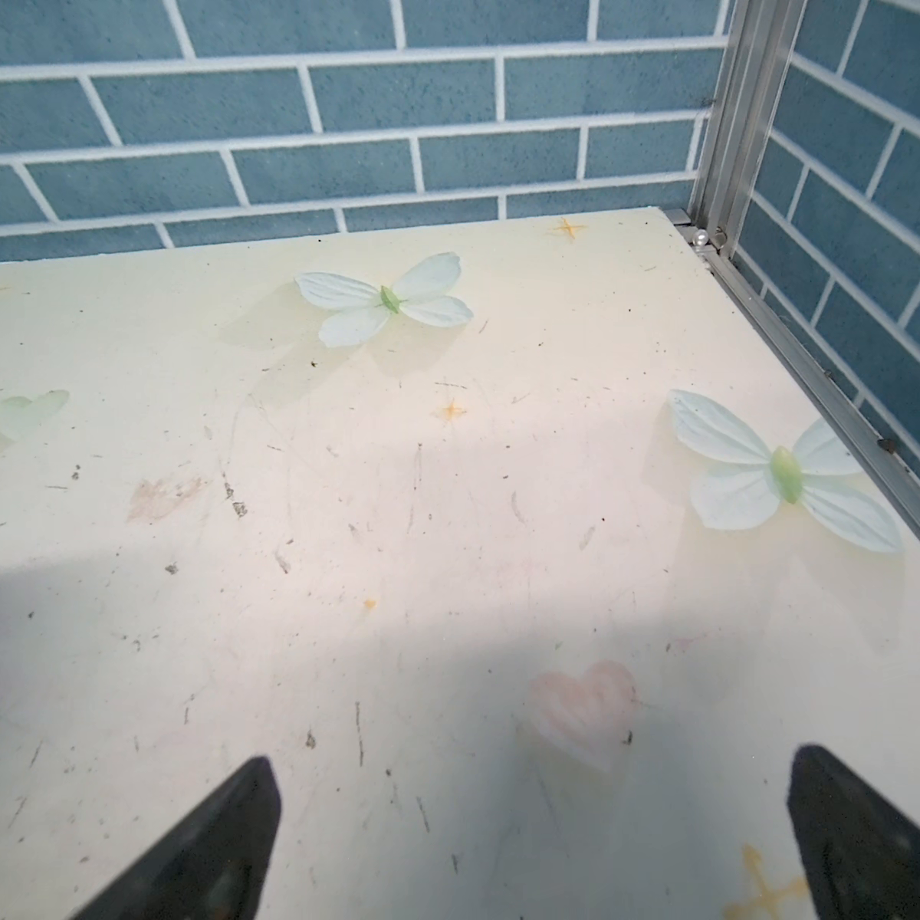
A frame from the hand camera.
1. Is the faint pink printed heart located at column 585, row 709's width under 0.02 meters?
no
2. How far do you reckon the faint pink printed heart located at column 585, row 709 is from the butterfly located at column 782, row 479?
Around 0.138 meters.
